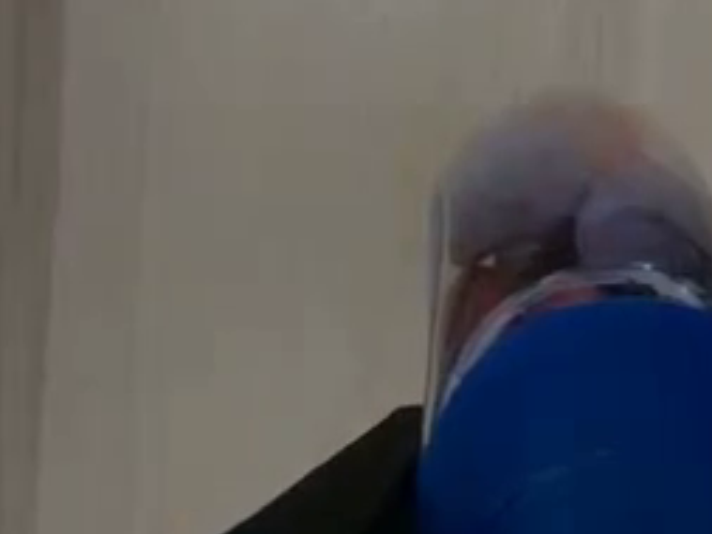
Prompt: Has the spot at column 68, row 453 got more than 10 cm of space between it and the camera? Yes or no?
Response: yes

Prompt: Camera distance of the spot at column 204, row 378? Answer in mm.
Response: 227 mm

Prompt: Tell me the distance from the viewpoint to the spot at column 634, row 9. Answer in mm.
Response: 210 mm

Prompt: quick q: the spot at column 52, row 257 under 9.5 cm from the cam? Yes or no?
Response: no

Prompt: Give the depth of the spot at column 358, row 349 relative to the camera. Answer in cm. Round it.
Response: 23 cm

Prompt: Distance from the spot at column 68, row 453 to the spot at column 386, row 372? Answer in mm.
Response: 77 mm

